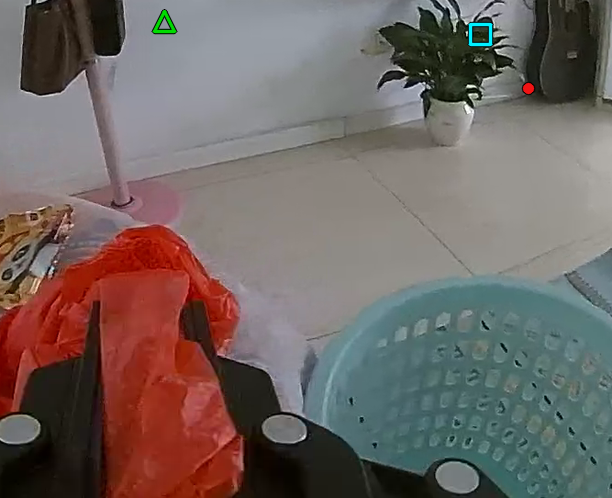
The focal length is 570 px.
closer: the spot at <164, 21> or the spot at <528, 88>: The spot at <164, 21>.
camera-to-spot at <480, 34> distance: 1.82m.
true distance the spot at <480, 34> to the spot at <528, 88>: 0.70m.
